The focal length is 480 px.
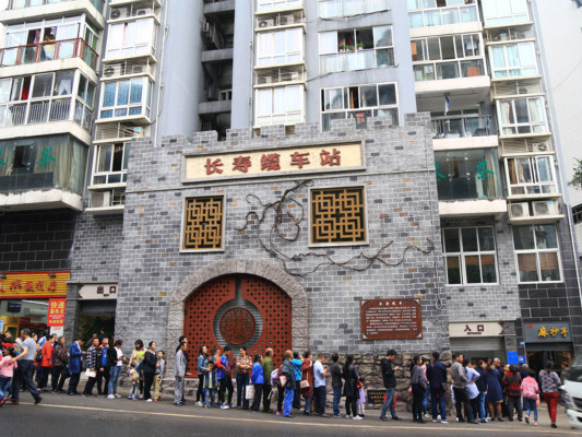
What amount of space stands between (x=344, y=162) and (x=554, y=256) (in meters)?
10.7

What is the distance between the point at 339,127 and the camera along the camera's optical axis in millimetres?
14957

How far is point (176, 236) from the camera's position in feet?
49.5

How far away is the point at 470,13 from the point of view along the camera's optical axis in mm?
22154

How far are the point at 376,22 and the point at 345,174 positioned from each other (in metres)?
10.8

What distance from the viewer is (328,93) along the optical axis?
21.3 metres

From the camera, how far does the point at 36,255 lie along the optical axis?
2040cm

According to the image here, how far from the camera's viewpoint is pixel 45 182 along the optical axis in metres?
19.8

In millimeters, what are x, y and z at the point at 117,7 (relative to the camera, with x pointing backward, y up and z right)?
(-23287, 10154, -8342)

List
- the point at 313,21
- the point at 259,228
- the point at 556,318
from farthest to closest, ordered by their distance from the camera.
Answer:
the point at 313,21
the point at 556,318
the point at 259,228

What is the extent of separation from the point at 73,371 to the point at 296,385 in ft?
20.0

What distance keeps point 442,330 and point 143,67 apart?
1740 centimetres

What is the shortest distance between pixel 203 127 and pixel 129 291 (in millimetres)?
13246

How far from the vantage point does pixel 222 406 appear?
12.3 m

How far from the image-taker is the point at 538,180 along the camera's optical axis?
1997cm

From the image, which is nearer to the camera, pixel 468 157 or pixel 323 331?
pixel 323 331

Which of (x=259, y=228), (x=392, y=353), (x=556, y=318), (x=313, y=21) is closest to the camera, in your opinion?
(x=392, y=353)

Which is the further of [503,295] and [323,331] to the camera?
[503,295]

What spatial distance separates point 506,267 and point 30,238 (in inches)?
778

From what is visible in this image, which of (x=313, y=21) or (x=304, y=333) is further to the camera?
(x=313, y=21)

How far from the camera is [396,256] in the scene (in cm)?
1367

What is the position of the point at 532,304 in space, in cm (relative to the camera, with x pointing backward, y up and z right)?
(-1894, -338, 950)

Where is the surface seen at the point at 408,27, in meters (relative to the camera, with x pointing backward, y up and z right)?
(-21.79, 8.61, 5.33)
